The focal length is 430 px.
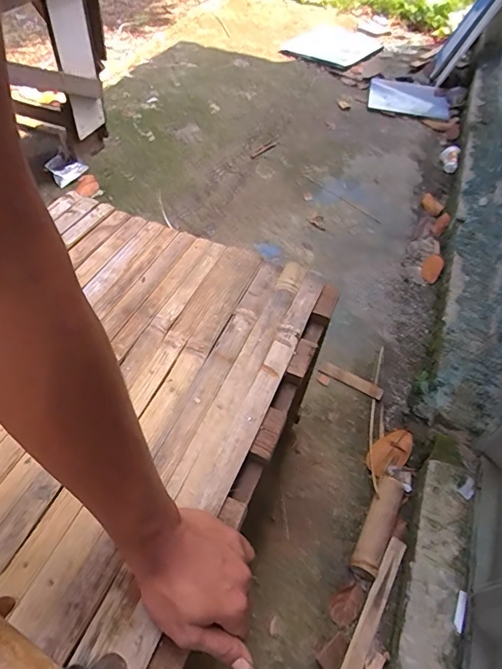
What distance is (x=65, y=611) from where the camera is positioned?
0.35m

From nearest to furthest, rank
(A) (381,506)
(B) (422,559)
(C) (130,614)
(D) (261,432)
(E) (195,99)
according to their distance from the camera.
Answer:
(C) (130,614) < (D) (261,432) < (B) (422,559) < (A) (381,506) < (E) (195,99)

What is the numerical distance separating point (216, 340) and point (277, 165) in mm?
1252

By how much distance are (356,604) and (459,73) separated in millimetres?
2411

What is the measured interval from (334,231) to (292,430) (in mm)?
720

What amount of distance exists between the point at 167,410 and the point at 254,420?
0.312 ft

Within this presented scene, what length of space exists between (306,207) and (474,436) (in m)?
0.89

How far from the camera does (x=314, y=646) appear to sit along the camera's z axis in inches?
27.68

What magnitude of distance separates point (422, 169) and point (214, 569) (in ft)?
5.65

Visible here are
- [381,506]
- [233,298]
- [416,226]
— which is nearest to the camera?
[233,298]

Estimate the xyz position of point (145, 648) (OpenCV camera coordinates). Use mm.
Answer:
(-83, 247, 338)

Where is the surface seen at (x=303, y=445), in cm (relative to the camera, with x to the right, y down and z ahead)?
(11.1, 23.6, 91.6)

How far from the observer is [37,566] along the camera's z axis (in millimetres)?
374

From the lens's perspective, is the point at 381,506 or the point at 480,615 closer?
the point at 480,615

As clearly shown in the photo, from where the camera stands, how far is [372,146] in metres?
1.73

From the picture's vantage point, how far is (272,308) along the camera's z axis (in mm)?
564

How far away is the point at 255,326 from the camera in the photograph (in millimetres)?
545

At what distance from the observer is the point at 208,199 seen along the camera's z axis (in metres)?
1.43

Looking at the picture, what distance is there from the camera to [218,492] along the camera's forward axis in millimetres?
415

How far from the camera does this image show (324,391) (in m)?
1.01

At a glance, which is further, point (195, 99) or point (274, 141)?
point (195, 99)

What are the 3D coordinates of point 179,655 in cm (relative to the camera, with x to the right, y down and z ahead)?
(-5.7, 25.7, 34.5)

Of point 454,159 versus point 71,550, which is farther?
point 454,159
